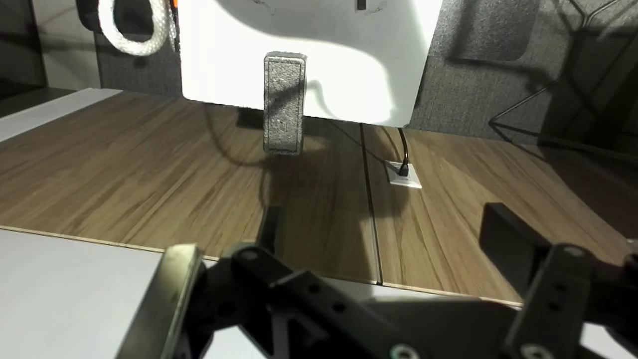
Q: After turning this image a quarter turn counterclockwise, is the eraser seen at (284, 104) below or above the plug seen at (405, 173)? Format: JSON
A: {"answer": "below"}
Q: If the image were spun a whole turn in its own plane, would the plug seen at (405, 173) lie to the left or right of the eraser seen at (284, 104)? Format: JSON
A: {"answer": "right"}
